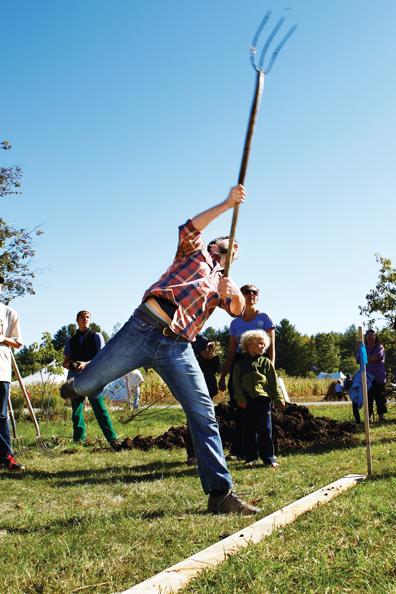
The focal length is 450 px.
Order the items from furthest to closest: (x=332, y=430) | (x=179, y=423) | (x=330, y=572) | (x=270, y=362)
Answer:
(x=179, y=423), (x=332, y=430), (x=270, y=362), (x=330, y=572)

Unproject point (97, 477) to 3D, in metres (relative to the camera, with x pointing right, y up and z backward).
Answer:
(-1.09, -1.94, -4.82)

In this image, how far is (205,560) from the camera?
7.32 ft

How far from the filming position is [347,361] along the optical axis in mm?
49688

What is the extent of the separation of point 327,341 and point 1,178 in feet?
167

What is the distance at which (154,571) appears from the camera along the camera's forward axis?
2.22 metres

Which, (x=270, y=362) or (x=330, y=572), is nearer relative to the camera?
(x=330, y=572)

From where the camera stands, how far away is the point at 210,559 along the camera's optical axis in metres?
2.25

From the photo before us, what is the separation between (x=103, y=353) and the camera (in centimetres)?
307

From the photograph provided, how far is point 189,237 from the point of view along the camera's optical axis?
319 cm

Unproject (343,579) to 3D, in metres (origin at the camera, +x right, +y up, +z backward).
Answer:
(0.66, -1.27, -2.02)

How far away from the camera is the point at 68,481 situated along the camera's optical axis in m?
4.66

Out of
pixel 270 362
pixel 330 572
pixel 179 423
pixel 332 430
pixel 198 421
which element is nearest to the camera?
pixel 330 572

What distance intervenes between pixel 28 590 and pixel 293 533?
4.70 feet

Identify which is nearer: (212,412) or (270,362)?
(212,412)

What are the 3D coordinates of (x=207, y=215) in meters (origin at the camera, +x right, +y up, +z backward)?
(0.07, 0.57, -3.12)

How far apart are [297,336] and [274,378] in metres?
52.7

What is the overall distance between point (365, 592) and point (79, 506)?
2370mm

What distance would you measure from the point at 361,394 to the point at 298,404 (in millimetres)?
11061

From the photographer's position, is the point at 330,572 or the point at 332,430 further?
the point at 332,430

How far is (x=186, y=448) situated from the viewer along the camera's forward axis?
21.2ft

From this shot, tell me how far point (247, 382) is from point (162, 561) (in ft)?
9.61

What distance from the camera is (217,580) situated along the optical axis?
79.8 inches
